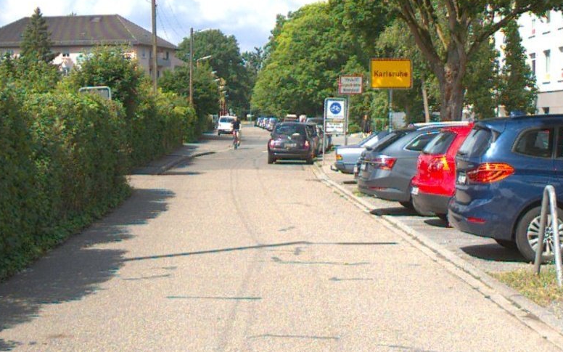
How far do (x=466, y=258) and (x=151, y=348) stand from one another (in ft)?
20.9

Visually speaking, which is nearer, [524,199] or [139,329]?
[139,329]

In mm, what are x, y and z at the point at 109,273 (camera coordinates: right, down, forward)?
(-1778, 953, 12110)

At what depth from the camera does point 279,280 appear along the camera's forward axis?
11675 mm

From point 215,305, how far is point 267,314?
0.58 meters

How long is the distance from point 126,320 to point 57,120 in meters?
6.22

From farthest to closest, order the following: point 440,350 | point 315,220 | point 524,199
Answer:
point 315,220 > point 524,199 > point 440,350

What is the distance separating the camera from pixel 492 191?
518 inches

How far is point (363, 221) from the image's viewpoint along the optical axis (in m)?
19.0

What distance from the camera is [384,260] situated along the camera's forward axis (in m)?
13.5

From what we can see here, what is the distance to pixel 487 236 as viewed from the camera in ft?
43.7

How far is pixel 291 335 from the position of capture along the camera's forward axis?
28.2 feet

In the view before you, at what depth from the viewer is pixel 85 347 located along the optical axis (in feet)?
26.9

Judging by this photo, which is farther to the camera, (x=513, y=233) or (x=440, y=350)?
(x=513, y=233)

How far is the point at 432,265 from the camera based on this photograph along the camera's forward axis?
1310 cm

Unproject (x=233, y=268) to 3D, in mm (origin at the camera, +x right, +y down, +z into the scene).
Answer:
(-514, 941, 12639)

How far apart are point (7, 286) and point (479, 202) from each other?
5.39 meters

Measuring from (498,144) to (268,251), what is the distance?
3042mm

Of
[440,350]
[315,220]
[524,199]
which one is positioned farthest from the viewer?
[315,220]

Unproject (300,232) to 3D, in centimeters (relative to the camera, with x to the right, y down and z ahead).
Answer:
(27, 77, 1685)

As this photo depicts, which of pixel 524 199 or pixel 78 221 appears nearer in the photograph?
pixel 524 199

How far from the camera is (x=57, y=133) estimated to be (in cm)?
1526

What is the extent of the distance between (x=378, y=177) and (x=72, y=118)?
5522 millimetres
